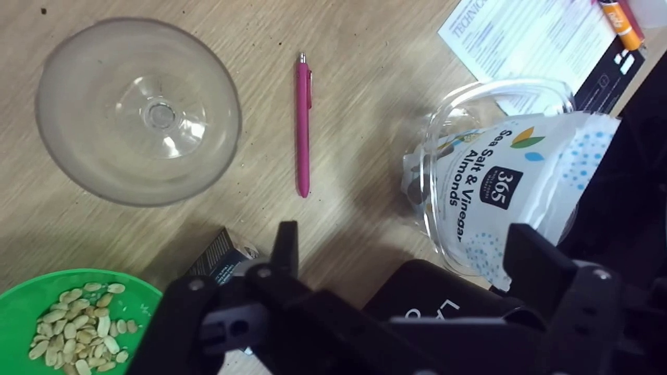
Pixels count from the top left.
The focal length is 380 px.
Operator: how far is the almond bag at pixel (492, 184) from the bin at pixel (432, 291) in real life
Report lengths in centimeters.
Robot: 12.6 centimeters
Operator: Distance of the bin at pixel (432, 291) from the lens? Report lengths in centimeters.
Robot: 39.4 centimeters
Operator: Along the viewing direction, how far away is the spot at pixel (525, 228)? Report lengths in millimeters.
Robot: 150 millimeters
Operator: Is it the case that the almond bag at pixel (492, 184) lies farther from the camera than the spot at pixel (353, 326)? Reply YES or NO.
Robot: YES
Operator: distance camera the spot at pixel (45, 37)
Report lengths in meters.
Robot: 0.291 meters
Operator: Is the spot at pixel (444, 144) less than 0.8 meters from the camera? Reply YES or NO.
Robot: YES
